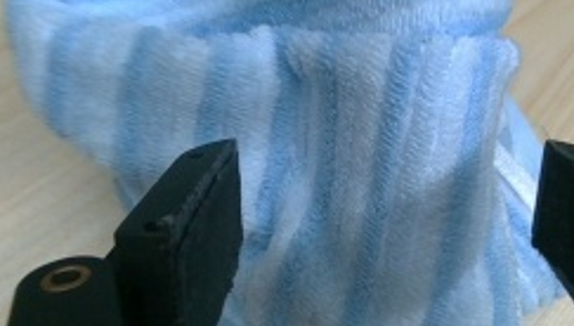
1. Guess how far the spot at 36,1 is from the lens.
~5 in.
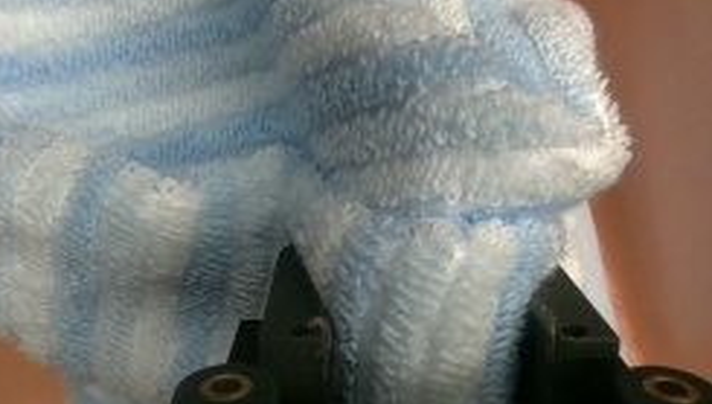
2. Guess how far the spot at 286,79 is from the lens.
~4 in.
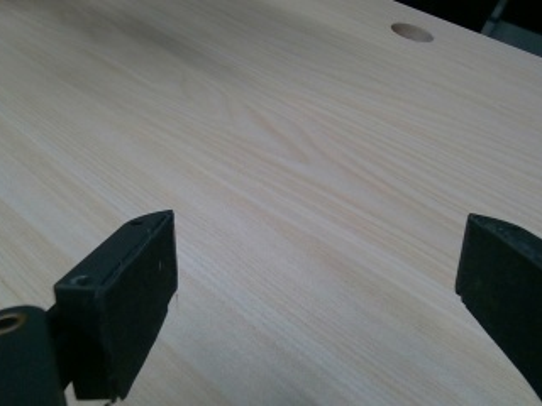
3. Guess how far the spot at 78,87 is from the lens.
~10 in.
